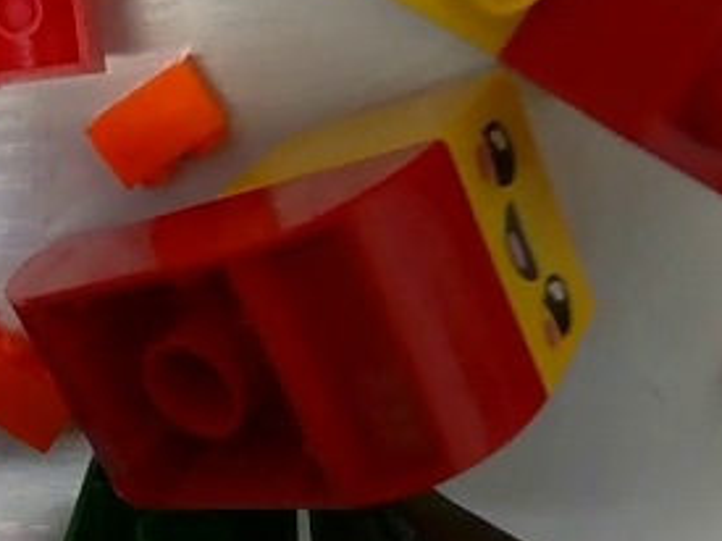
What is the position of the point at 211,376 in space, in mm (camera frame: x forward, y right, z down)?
(114, -17, 12)

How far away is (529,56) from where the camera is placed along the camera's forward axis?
0.103m

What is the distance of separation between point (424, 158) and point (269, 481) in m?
0.040

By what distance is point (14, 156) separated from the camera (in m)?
0.136

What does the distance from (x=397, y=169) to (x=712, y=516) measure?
0.091 meters

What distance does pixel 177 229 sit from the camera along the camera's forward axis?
4.57 inches

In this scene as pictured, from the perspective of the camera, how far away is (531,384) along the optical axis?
4.43 inches

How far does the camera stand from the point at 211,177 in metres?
0.138

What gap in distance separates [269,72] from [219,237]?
1.43 inches

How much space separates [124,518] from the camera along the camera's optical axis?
14.0cm

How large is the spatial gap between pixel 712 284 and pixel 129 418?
81 millimetres

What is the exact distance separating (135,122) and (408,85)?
3.6cm

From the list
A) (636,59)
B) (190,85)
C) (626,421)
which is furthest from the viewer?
(626,421)

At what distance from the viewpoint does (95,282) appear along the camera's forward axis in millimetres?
110

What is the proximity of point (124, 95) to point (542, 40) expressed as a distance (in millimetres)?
57

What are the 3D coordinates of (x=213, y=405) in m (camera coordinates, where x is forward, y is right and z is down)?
(0.114, -0.016, 0.015)

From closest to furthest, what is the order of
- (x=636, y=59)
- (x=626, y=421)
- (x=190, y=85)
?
1. (x=636, y=59)
2. (x=190, y=85)
3. (x=626, y=421)

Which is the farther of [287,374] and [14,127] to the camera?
[14,127]

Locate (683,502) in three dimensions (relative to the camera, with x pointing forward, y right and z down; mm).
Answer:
(161, 47, 34)

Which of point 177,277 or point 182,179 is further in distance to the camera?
point 182,179

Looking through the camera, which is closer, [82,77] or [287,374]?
[287,374]

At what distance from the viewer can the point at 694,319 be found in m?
0.151

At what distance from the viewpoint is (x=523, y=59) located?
0.104 metres
